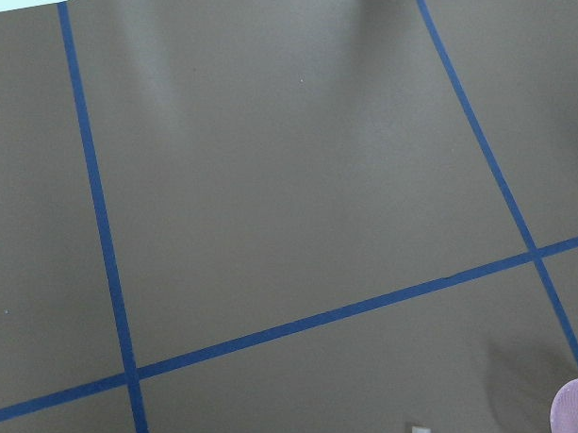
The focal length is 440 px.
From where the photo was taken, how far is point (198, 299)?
402 millimetres

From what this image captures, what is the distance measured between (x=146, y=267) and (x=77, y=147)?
0.14 metres

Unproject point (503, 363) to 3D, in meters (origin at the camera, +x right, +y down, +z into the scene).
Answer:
(0.203, 0.139, 0.410)

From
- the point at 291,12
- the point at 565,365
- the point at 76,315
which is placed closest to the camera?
the point at 76,315

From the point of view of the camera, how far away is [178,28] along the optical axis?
48.1cm

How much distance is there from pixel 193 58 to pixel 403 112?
0.23m

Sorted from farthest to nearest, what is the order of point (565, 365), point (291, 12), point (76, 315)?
point (291, 12) → point (565, 365) → point (76, 315)

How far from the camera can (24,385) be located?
0.37 m

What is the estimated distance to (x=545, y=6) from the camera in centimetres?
53.8

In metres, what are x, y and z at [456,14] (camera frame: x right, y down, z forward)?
(0.200, -0.240, 0.521)

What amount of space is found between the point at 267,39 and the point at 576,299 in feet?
1.39

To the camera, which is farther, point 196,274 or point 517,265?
point 517,265

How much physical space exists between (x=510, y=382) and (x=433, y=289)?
0.11m

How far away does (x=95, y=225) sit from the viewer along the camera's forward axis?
16.22 inches

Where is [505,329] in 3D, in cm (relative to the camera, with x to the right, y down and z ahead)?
(20.9, 10.9, 42.0)

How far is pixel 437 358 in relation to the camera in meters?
0.41

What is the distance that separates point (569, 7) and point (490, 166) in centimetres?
25.7

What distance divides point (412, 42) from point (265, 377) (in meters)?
0.40

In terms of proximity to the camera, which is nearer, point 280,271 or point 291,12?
point 280,271

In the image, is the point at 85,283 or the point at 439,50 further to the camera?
the point at 439,50

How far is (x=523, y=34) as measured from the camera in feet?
1.71

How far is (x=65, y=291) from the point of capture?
1.289 feet

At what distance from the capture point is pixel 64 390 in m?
0.37
